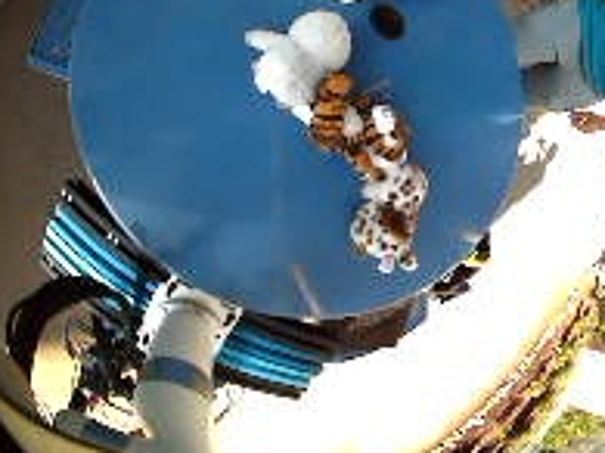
Q: What is the direct line distance between the orange striped tiger near (339,113) and the white plush toy near (302,57)? Reply in plain English.
A: I get 8.8 centimetres.
Q: Which is nearer in depth, the spotted brown-and-white toy near (392,206) or the orange striped tiger near (339,113)? Reply in plain English.
A: Closer: the orange striped tiger
Q: The spot at (187,134) is how far from the camera? Reply in plain English.
A: Its depth is about 28.6 centimetres.
Q: Between the round blue table near (193,125) and the white plush toy near (302,57), what's closest to the camera? Reply in plain English.
A: Going with the white plush toy.
Q: For this photo, is the spot at (401,268) or the spot at (423,187) closer to the camera? Reply in plain English.
A: The spot at (423,187) is nearer.
Q: what is distance of the spot at (243,41) to the camera
Reply in plain English.
A: It's about 26.3 centimetres away.
Q: How far does the camera sit from the spot at (414,1)? Reply in plain English.
A: About 28.7 centimetres from the camera.
